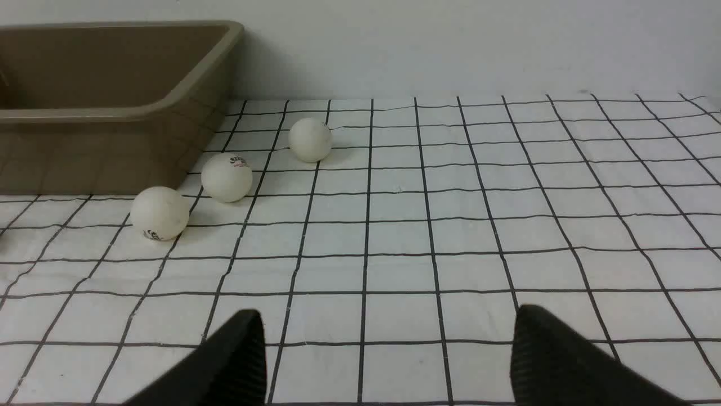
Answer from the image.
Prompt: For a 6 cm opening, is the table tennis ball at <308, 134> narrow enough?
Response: Yes.

